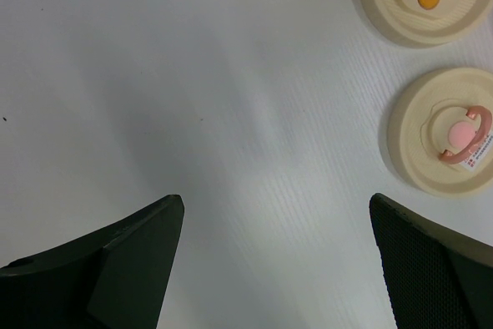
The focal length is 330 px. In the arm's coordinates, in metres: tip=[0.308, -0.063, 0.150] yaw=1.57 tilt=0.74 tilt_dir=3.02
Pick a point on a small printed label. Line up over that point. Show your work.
Small printed label: pixel (475, 159)
Going straight down, the gripper lands at: (258, 162)
Gap right in the picture: about 0.192 m
Gap up in the picture: about 0.001 m
Picture right, in the arm's axes = (cos(yaw), sin(yaw)) = (cos(1.57), sin(1.57)) = (0.001, 1.000)
Picture up, in the arm's axes = (-sin(yaw), cos(yaw)) = (-1.000, 0.001)
Move = gap right * picture right + gap up * picture up = 0.192 * (0.001, 1.000) + 0.001 * (-1.000, 0.001) = (-0.001, 0.192) m
Target = tip + move = (0.308, -0.063) + (-0.001, 0.192) = (0.307, 0.129) m
Distance to move = sqrt((-0.001)^2 + 0.192^2) = 0.192 m
Lined up to begin with (within 0.02 m)? 0.192 >= 0.02, so no
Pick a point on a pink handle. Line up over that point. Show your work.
Pink handle: pixel (447, 156)
Going straight down, the gripper lands at: (258, 162)
Gap right in the picture: about 0.163 m
Gap up in the picture: about 0.004 m
Picture right, in the arm's axes = (cos(yaw), sin(yaw)) = (cos(1.57), sin(1.57)) = (0.001, 1.000)
Picture up, in the arm's axes = (-sin(yaw), cos(yaw)) = (-1.000, 0.001)
Move = gap right * picture right + gap up * picture up = 0.163 * (0.001, 1.000) + 0.004 * (-1.000, 0.001) = (-0.004, 0.163) m
Target = tip + move = (0.308, -0.063) + (-0.004, 0.163) = (0.304, 0.100) m
Distance to move = sqrt((-0.004)^2 + 0.163^2) = 0.163 m
Lined up to begin with (within 0.02 m)? 0.163 >= 0.02, so no
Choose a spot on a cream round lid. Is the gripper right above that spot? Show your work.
Cream round lid: pixel (455, 126)
Going straight down, the gripper lands at: (258, 162)
Gap right in the picture: about 0.169 m
Gap up in the picture: about 0.030 m
Picture right, in the arm's axes = (cos(yaw), sin(yaw)) = (cos(1.57), sin(1.57)) = (0.001, 1.000)
Picture up, in the arm's axes = (-sin(yaw), cos(yaw)) = (-1.000, 0.001)
Move = gap right * picture right + gap up * picture up = 0.169 * (0.001, 1.000) + 0.030 * (-1.000, 0.001) = (-0.030, 0.169) m
Target = tip + move = (0.308, -0.063) + (-0.030, 0.169) = (0.278, 0.106) m
Distance to move = sqrt((-0.030)^2 + 0.169^2) = 0.172 m
Lined up (within 0.02 m)? 0.172 >= 0.02, so no
